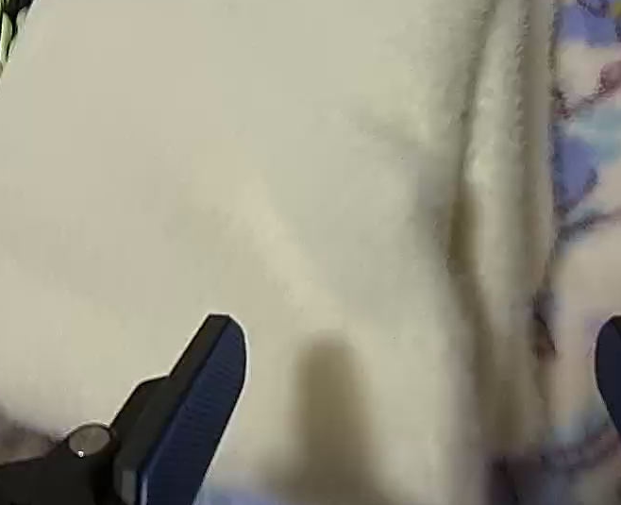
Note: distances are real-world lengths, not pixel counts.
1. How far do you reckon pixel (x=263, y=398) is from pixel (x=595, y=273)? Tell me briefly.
My estimate is 0.106 m.
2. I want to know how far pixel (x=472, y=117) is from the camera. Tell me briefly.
The camera is 0.157 m from pixel (x=472, y=117).
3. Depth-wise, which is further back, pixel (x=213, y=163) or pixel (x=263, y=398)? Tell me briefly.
That would be pixel (x=213, y=163).
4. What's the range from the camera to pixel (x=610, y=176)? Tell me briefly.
I'd estimate 0.168 m.
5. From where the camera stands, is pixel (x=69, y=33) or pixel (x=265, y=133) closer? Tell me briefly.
Pixel (x=265, y=133) is closer.
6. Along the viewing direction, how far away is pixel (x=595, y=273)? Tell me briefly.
Approximately 0.164 m.
